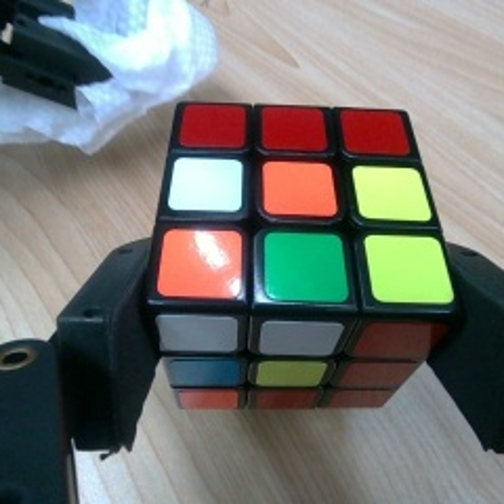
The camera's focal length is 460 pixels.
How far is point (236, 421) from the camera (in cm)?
14.7
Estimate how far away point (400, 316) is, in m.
0.07
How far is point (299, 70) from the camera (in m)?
0.25
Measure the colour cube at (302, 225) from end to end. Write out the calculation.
Physical size ≈ 6.7 cm
Edges: (302, 106), (302, 408)
Size in pixels = 408 - 106 = 302 px
